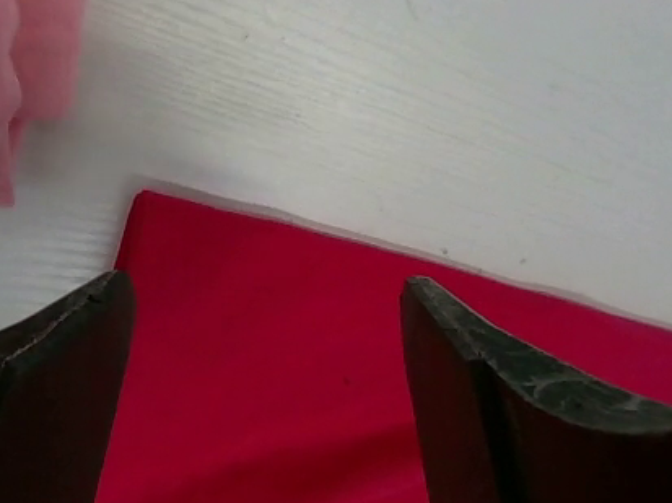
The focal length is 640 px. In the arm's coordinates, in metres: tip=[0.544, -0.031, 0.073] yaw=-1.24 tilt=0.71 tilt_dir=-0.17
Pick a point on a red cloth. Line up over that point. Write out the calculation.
Red cloth: pixel (261, 479)
Going straight down, the gripper lands at: (205, 229)
Offset right in the picture ≈ 0.017 m
Offset up in the picture ≈ -0.097 m
Picture right, in the arm's axes = (cos(yaw), sin(yaw)) = (cos(-1.24), sin(-1.24)) = (0.325, -0.946)
Picture up, in the arm's axes = (-sin(yaw), cos(yaw)) = (0.946, 0.325)
Move = offset right × picture right + offset up × picture up = 0.017 × (0.325, -0.946) + (-0.097) × (0.946, 0.325) = (-0.086, -0.048) m
Target = tip + move = (0.544, -0.031) + (-0.086, -0.048) = (0.458, -0.079) m
Length of the move = √((-0.086)² + (-0.048)²) = 0.098 m
Lined up before moving (within 0.02 m)? 0.098 ≥ 0.02, so no
